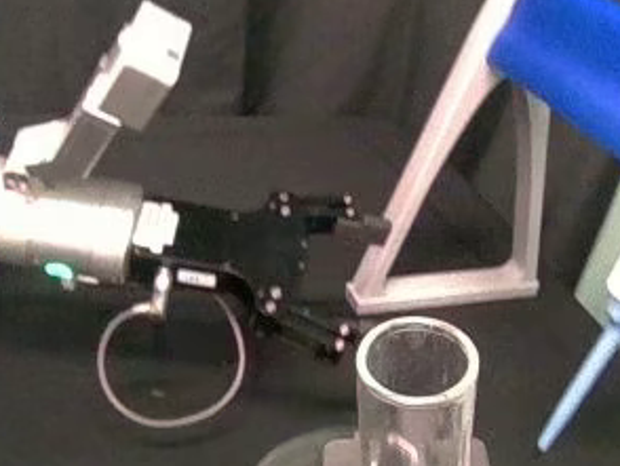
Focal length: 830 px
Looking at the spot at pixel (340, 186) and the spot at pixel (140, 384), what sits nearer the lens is the spot at pixel (140, 384).
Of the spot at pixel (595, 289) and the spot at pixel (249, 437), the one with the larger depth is the spot at pixel (595, 289).
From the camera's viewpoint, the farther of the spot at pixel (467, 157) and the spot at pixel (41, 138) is the spot at pixel (467, 157).
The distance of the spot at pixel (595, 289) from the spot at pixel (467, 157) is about 26.5 cm.
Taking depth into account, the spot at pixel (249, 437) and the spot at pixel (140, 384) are 7.9 cm apart.
